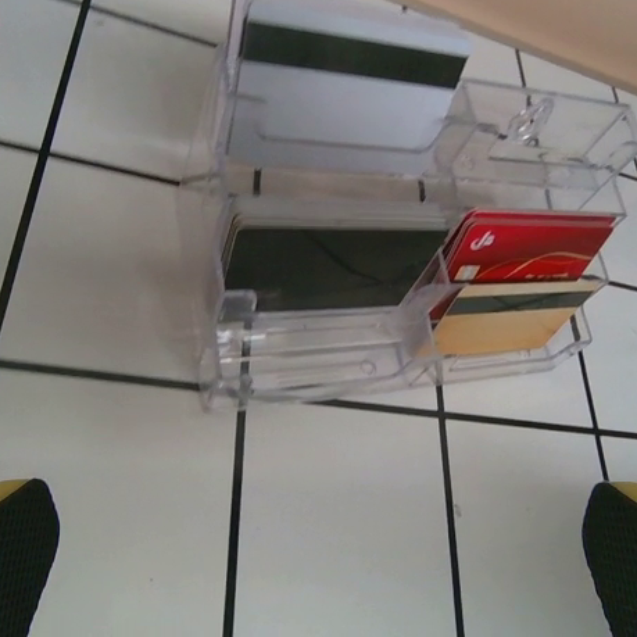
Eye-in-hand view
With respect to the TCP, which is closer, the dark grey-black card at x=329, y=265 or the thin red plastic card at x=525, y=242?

The dark grey-black card

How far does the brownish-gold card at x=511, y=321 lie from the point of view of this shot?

Approx. 266 mm

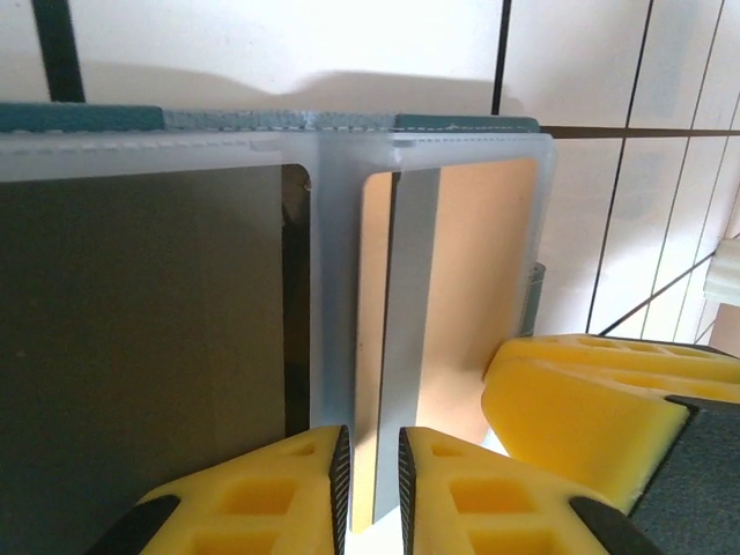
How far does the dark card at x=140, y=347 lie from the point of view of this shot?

Approx. 60 mm

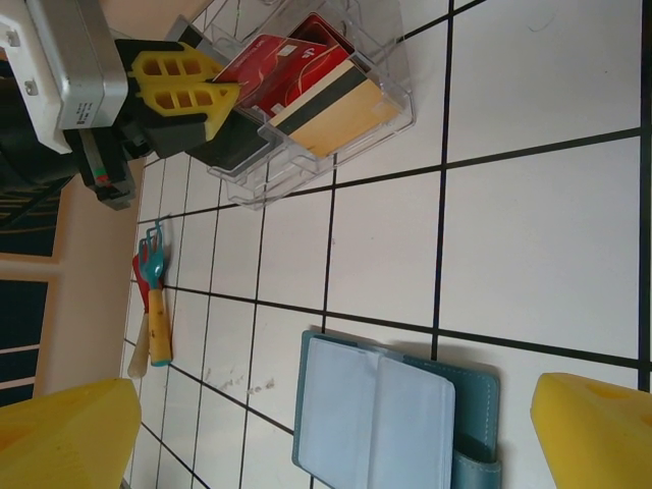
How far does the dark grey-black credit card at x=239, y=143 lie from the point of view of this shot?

Approx. 339 mm

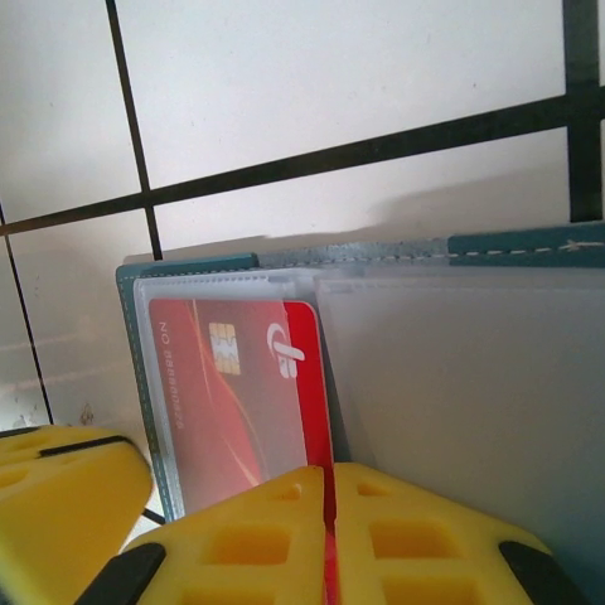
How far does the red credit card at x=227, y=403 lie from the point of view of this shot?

Approx. 109 mm

